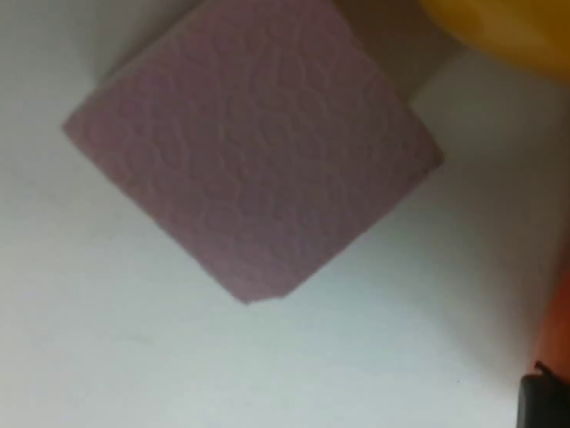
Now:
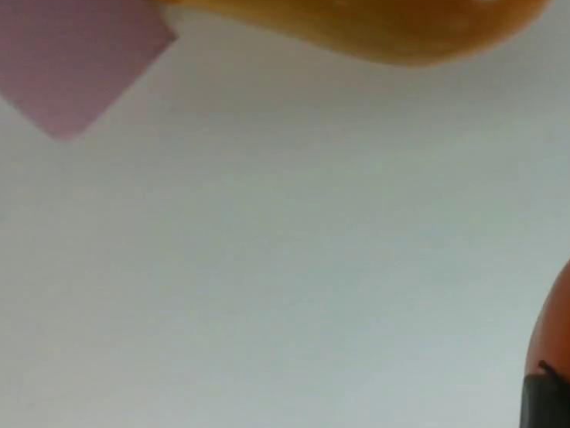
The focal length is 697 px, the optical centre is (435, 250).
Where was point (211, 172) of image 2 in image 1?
[432, 293]
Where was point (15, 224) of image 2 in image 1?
[166, 348]
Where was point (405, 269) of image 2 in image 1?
out of view
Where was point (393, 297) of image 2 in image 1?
out of view
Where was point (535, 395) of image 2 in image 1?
on the gripper
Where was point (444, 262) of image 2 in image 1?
out of view
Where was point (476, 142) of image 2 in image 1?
out of view
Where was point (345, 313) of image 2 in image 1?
out of view
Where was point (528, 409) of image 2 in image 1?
on the gripper
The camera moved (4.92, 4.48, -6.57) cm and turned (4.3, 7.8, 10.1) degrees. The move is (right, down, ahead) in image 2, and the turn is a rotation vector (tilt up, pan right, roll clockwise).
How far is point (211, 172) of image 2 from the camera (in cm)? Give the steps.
In image 1: (432, 293)
Lens distortion: small
Corrected for the turn = (432, 293) rotated by (-4.3, -7.8, -10.1) degrees = (349, 355)
Parallax in y = 355 − 172 = 183 px
Pixels from centre = 355 − 250 = 105 px
Depth = (focal length × move down − pixels from centre × move ahead) ÷ parallax = (697 × 4.48 − 105 × (-6.57)) ÷ 183 = (3122.56 − (-689.85)) ÷ 183 = 3812.41 ÷ 183 = 20.8 cm
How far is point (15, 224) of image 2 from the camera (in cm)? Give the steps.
In image 1: (166, 348)
Lens distortion: small
Corrected for the turn = (166, 348) rotated by (-4.3, -7.8, -10.1) degrees = (74, 468)
Parallax in y = 468 − 224 = 244 px
Pixels from centre = 468 − 250 = 218 px
Depth = (focal length × move down − pixels from centre × move ahead) ÷ parallax = (697 × 4.48 − 218 × (-6.57)) ÷ 244 = (3122.56 − (-1432.26)) ÷ 244 = 4554.82 ÷ 244 = 18.7 cm
